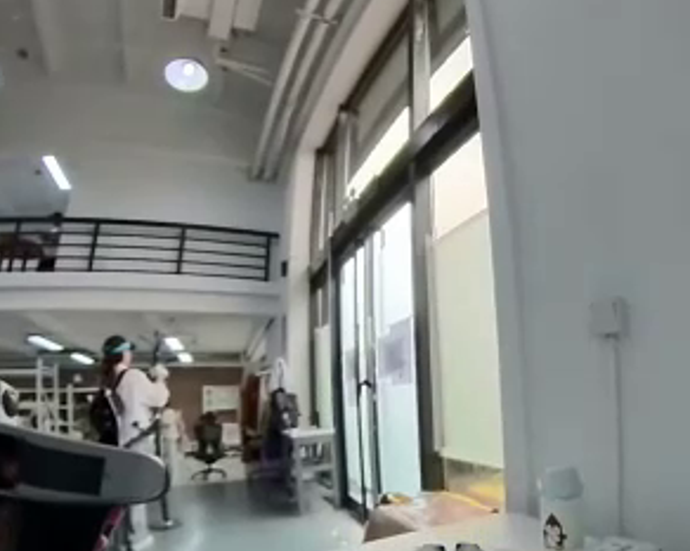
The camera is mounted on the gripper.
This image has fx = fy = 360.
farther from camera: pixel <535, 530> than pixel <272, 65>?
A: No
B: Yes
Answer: A
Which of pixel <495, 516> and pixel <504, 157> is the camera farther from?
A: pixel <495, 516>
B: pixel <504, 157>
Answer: B
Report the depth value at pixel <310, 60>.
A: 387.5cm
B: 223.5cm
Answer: A
